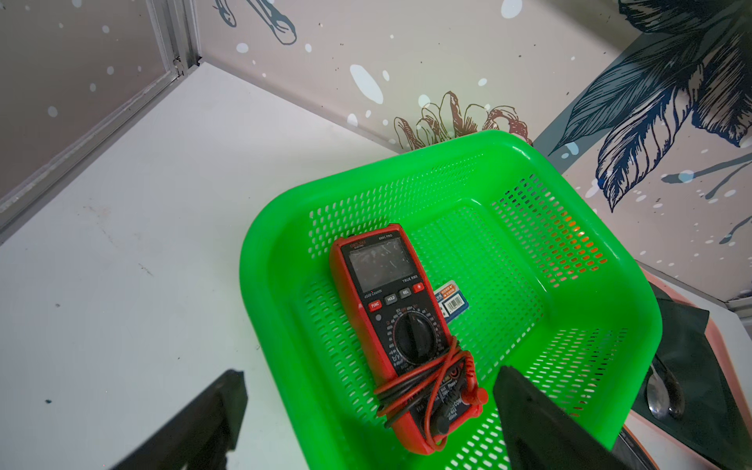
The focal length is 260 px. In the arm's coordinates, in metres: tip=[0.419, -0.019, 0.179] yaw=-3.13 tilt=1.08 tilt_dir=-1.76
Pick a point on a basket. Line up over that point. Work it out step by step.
Basket: at (353, 183)
Spot straight below the gripper: (323, 392)
Offset right in the image: about 0.009 m
Offset up in the image: about 0.147 m
Image right, in the arm's axes = (cos(yaw), sin(yaw)) = (cos(-3.13), sin(-3.13)) = (-1.000, -0.012)
Image up, in the arm's axes = (-sin(yaw), cos(yaw)) = (0.012, -1.000)
Move = offset right * image right + offset up * image up = 0.009 * (-1.000, -0.012) + 0.147 * (0.012, -1.000) = (-0.007, -0.147) m
Goal = tip + move = (0.419, -0.019) + (-0.007, -0.147) = (0.412, -0.166) m
Distance to move = sqrt((-0.007)^2 + (-0.147)^2) = 0.147 m
Already lined up (within 0.02 m)? 0.147 >= 0.02, so no
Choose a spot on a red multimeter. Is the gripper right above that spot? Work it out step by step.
Red multimeter: at (390, 325)
Spot straight below the gripper: (323, 392)
Offset right in the image: about 0.059 m
Offset up in the image: about 0.048 m
Image right, in the arm's axes = (cos(yaw), sin(yaw)) = (cos(-3.13), sin(-3.13)) = (-1.000, -0.012)
Image up, in the arm's axes = (-sin(yaw), cos(yaw)) = (0.012, -1.000)
Move = offset right * image right + offset up * image up = 0.059 * (-1.000, -0.012) + 0.048 * (0.012, -1.000) = (-0.058, -0.049) m
Goal = tip + move = (0.419, -0.019) + (-0.058, -0.049) = (0.361, -0.068) m
Distance to move = sqrt((-0.058)^2 + (-0.049)^2) = 0.076 m
Lined up (within 0.02 m)? 0.076 >= 0.02, so no
